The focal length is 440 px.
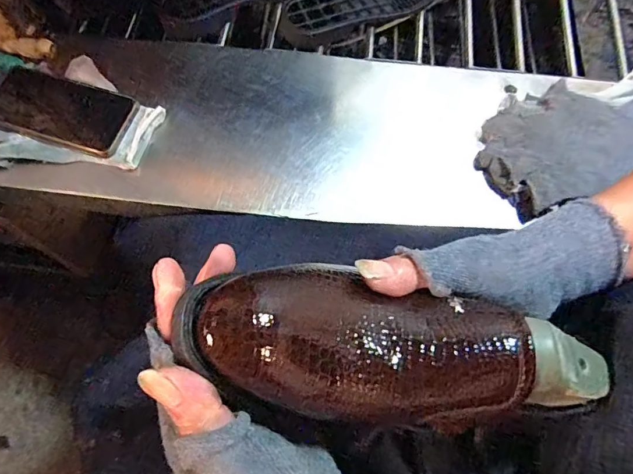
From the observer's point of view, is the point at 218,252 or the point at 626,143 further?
the point at 626,143

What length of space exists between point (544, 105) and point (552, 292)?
0.28 metres

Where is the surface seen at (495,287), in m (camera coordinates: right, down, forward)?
(0.110, 0.031, 0.284)

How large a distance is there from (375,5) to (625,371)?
20.13 inches

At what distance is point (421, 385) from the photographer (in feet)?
0.77

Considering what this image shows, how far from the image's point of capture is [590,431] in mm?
288

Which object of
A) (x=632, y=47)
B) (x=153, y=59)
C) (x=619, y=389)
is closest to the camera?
(x=619, y=389)

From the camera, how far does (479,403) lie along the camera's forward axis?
0.24m

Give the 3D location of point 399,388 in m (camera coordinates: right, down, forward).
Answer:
(0.042, 0.078, 0.235)

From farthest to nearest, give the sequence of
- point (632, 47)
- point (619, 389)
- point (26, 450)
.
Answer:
point (26, 450), point (632, 47), point (619, 389)

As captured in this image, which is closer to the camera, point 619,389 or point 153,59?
point 619,389

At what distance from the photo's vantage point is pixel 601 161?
1.516 feet

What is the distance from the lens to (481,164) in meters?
0.48

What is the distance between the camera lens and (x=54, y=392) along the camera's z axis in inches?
41.53

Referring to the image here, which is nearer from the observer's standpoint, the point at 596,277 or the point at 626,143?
the point at 596,277

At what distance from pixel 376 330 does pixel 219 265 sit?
0.09 meters

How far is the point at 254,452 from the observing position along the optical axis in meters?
0.21

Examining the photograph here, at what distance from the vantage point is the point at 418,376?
0.24 m

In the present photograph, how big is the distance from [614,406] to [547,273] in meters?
0.09

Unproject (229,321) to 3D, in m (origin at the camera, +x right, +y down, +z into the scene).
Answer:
(-0.041, 0.039, 0.206)

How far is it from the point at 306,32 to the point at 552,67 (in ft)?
2.08

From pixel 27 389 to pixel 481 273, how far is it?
112.9 cm

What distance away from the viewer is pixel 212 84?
0.51 m
